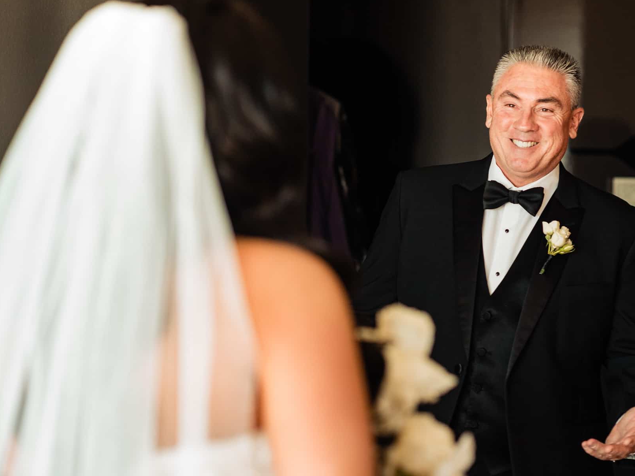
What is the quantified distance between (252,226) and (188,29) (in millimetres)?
248

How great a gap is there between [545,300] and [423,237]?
41cm

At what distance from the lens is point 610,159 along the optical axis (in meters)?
4.17

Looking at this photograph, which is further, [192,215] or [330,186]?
[330,186]

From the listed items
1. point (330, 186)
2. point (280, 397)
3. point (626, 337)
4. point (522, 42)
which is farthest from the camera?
point (522, 42)

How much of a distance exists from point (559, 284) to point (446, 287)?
1.00 feet

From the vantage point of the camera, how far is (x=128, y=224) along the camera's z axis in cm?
105

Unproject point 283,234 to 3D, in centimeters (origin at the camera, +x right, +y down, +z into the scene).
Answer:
(-4, 0, 104)

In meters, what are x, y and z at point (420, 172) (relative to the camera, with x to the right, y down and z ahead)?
(0.31, -0.20, 2.70)

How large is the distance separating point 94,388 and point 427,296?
5.23 ft

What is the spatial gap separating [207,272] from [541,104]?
5.74ft

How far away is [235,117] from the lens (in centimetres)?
105

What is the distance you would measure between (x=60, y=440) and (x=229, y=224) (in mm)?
316

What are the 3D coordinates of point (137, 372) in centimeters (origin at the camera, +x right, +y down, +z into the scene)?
(-20, 15, 102)

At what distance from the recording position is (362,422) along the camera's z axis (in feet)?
3.17

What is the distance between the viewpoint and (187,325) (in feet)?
3.28

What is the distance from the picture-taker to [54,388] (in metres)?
1.05

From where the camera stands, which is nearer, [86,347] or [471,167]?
[86,347]

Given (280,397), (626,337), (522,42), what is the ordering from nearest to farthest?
(280,397) → (626,337) → (522,42)

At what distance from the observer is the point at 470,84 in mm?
4127

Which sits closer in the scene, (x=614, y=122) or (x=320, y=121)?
(x=320, y=121)

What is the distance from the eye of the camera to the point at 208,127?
42.0 inches

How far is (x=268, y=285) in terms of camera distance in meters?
0.99
